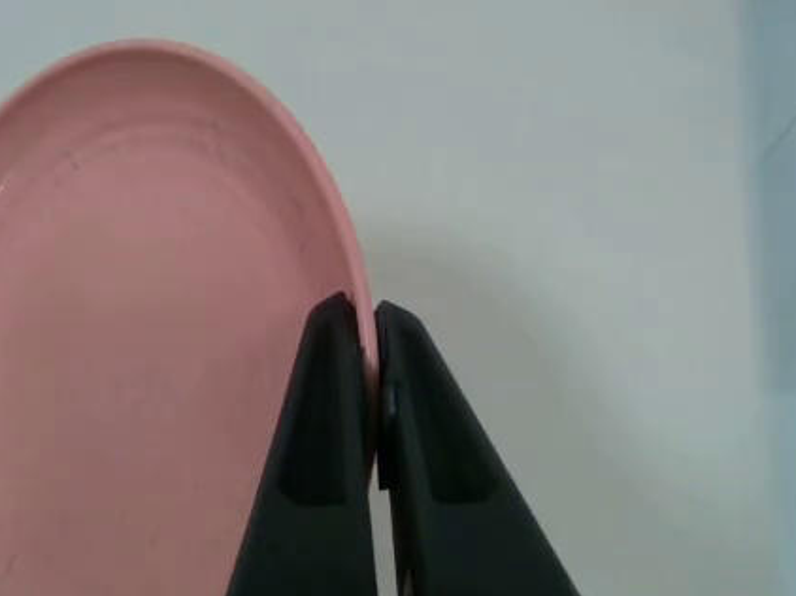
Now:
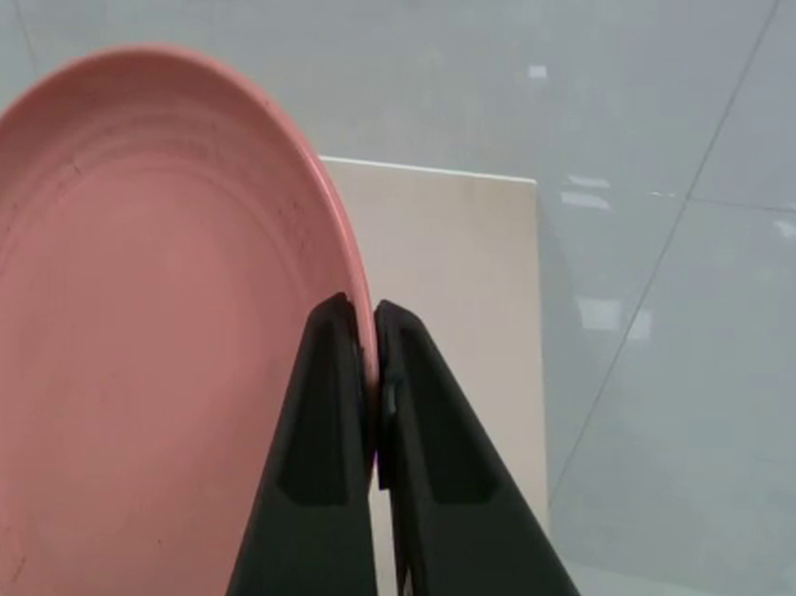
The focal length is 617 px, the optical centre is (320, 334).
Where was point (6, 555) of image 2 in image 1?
moved
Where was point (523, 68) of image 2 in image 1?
out of view
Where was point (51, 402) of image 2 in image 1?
moved
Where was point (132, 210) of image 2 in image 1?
moved
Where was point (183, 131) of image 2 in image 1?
moved
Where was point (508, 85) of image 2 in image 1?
out of view
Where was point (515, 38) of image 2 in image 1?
out of view
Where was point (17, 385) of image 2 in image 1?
moved
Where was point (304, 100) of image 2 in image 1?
out of view
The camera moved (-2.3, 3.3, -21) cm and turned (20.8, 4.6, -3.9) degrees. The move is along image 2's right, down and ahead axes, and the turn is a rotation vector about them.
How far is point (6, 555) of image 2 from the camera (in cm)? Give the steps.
Match in image 1: it moved, so can't triangulate
Depth ≈ 19.0 cm
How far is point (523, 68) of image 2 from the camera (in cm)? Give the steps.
Match in image 1: out of view, so can't triangulate
Depth ≈ 62.4 cm
